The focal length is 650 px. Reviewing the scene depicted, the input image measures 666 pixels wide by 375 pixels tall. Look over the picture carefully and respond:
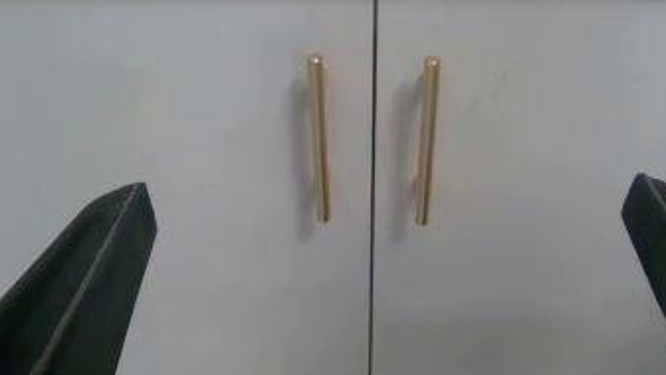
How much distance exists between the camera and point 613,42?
45.6 centimetres

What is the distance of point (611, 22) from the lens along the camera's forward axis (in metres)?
0.446

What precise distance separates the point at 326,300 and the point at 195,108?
0.793 feet

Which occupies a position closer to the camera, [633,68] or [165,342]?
[633,68]

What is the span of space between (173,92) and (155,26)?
0.175ft

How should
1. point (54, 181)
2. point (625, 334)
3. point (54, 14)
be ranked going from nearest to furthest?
point (54, 14), point (54, 181), point (625, 334)

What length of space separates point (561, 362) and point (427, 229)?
25.1cm

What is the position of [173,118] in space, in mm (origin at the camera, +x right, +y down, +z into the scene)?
(-126, -54, 515)

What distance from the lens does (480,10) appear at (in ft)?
1.463

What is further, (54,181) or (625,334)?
(625,334)

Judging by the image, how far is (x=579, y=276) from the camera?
604 millimetres

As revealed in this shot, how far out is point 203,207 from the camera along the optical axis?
572mm

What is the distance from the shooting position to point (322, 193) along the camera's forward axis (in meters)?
0.527

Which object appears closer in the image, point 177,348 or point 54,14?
point 54,14

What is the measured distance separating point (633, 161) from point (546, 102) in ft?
0.321

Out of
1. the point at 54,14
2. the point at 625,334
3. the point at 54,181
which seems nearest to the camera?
the point at 54,14

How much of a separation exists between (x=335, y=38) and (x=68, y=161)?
0.834 feet

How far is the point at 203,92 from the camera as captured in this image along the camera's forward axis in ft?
1.633

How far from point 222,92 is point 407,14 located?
15.0 centimetres

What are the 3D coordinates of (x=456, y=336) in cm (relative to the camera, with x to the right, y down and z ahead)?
(13.0, 15.7, 66.6)

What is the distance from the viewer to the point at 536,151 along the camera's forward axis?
20.43 inches

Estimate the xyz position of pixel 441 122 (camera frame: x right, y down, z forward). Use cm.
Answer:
(8.4, -5.0, 50.5)

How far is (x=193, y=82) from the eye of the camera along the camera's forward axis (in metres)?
0.493
